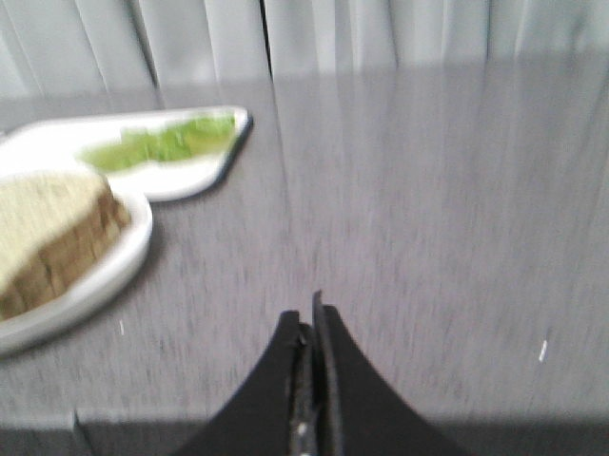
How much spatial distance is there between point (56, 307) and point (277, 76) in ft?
1.965

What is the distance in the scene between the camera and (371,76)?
73.2 centimetres

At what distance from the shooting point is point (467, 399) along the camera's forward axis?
20.9cm

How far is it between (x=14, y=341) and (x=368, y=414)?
9.79 inches

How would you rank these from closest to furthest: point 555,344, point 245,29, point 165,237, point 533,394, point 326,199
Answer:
point 533,394 < point 555,344 < point 165,237 < point 326,199 < point 245,29

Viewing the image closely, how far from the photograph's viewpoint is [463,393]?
0.211 meters

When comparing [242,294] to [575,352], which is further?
[242,294]

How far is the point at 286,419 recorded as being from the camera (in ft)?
0.228

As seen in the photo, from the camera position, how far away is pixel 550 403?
0.666ft

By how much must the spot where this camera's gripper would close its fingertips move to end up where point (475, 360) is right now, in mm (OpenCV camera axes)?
(80, 37, 109)

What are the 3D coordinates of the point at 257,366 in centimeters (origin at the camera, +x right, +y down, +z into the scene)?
(-0.8, 2.7, 8.6)

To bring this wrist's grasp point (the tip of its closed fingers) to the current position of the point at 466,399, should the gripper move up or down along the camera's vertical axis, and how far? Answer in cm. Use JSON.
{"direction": "down", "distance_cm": 4.9}

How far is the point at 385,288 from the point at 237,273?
0.096 m

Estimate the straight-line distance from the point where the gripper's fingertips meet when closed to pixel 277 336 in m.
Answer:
0.022

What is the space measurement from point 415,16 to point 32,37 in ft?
2.006

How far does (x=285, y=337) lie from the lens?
0.316 ft

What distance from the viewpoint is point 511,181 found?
0.382m

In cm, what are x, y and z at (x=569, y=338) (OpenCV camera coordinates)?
(13.1, 6.0, 23.2)

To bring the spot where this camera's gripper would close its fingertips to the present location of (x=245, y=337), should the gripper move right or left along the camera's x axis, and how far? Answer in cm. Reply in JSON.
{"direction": "left", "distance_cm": 3.3}

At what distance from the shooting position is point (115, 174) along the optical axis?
0.458 meters

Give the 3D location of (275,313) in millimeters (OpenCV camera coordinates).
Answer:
(-15, 55, 269)

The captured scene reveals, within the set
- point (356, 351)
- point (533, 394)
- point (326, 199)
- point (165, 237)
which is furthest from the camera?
point (326, 199)

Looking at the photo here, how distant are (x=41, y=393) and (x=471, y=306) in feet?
0.743

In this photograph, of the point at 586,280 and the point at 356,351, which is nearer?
the point at 356,351

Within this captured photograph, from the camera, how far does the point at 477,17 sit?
2.352 ft

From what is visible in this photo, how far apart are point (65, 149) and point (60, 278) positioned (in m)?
0.304

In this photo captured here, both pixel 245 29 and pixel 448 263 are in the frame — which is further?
pixel 245 29
